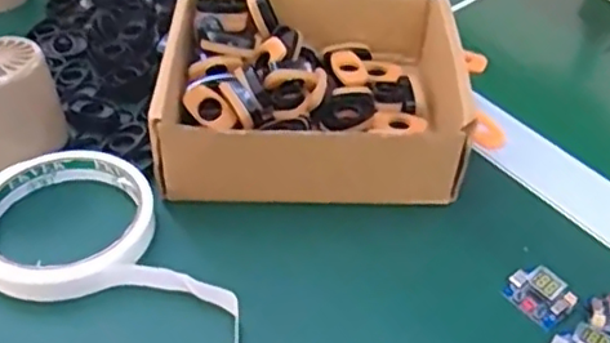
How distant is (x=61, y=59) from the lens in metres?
0.49

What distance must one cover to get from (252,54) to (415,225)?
0.14 m

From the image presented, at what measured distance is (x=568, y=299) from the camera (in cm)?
35.3

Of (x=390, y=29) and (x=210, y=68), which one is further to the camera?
(x=390, y=29)

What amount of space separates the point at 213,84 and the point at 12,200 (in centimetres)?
12.9

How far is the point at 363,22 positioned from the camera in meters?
0.48

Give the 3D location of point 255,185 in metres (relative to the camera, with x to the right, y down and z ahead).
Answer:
(-0.026, 0.007, 0.396)

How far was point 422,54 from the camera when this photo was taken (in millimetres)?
490

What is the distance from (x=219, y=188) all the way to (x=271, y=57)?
9.6 centimetres

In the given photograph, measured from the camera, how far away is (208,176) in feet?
1.29

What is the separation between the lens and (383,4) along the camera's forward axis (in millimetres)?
479

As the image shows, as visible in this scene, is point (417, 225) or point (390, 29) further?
point (390, 29)

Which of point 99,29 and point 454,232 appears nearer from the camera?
point 454,232

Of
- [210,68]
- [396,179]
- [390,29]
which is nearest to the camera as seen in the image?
[396,179]

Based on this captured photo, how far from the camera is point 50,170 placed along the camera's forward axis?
1.348 ft

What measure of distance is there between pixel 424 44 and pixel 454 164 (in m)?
0.12

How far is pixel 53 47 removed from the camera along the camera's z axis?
500mm

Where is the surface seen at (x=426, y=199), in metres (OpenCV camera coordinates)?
(0.066, 0.015, 0.406)

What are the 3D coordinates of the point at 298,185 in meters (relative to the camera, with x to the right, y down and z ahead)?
(-0.003, 0.007, 0.396)

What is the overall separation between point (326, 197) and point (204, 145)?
7.3 centimetres

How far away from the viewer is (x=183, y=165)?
38.9 cm

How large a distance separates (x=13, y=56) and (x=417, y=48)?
9.85 inches

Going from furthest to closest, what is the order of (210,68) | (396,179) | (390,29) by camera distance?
(390,29), (210,68), (396,179)
